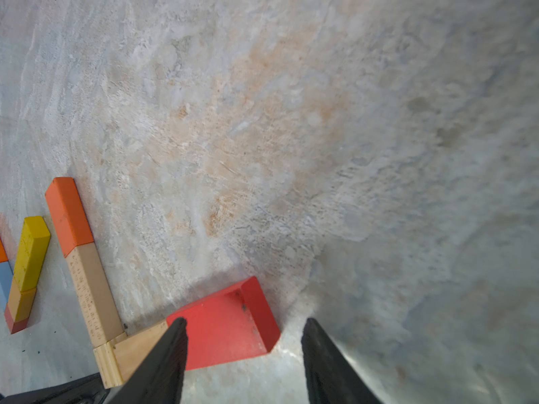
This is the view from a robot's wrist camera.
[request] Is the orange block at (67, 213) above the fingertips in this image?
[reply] Yes
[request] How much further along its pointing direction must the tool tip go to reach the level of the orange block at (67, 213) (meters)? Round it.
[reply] 0.10 meters
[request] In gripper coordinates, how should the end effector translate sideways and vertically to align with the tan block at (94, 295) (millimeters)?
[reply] Left: 122 millimeters; down: 54 millimeters
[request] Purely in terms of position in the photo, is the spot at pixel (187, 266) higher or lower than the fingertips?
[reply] Higher
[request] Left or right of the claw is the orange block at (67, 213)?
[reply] Left
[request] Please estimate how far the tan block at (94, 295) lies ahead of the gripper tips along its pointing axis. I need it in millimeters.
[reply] 66 millimeters
